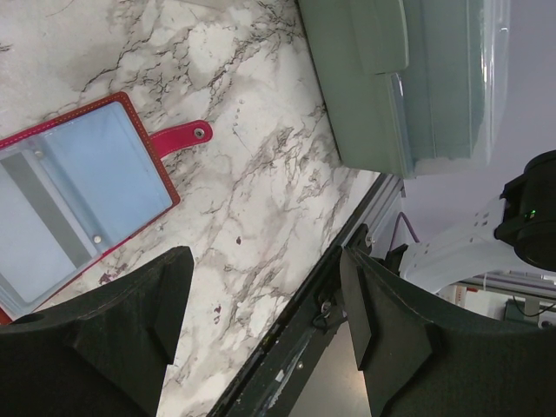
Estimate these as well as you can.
Q: What's the as-the-crow-flies distance from point (x=277, y=149) to point (x=261, y=219)? In millimetres, please.
A: 91 mm.
Q: What's the distance from my viewpoint to point (x=287, y=239)? In millimetres, please.
A: 468 mm.
Q: Is it point (x=277, y=149) or point (x=168, y=237) that's closer to the camera?
A: Point (x=168, y=237).
Q: Distance from point (x=287, y=239) to point (x=295, y=340)? In millimetres, please.
A: 160 mm.
Q: Guess how far point (x=261, y=219) is from the lens. In millimetres, please.
A: 419 mm.
Q: Give me the direct distance from point (x=168, y=237) to point (x=334, y=273). In millimetres, please.
A: 333 mm.
Q: Guess how far point (x=334, y=273) is from the lens. In millimetres, please.
A: 573 mm.
